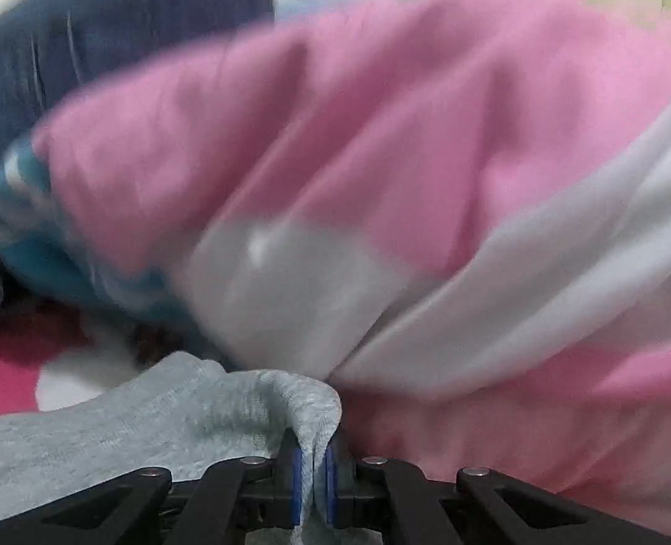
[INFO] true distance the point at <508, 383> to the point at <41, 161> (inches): 8.5
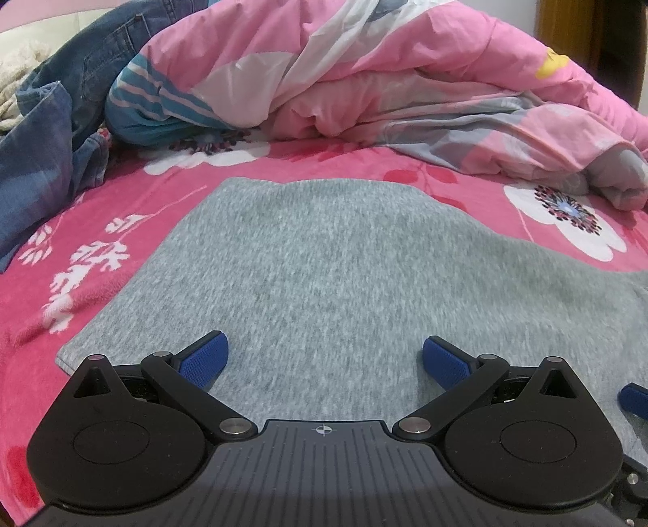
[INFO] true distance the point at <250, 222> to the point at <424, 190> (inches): 8.9
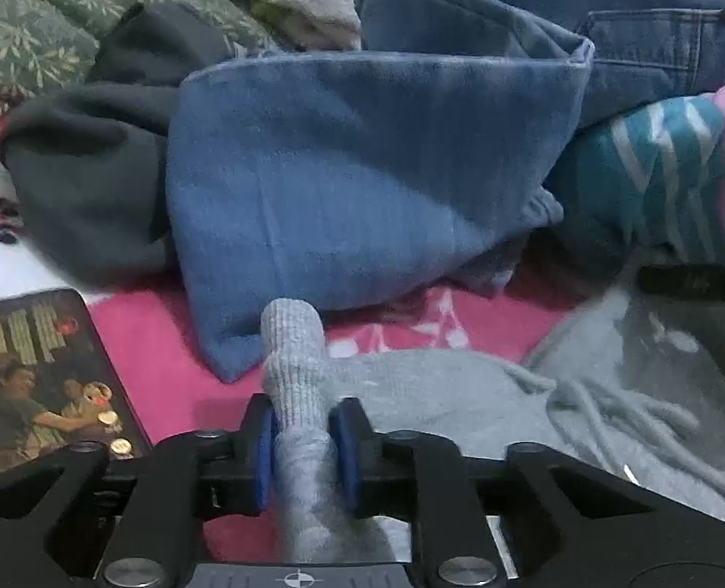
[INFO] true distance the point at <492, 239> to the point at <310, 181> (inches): 3.5
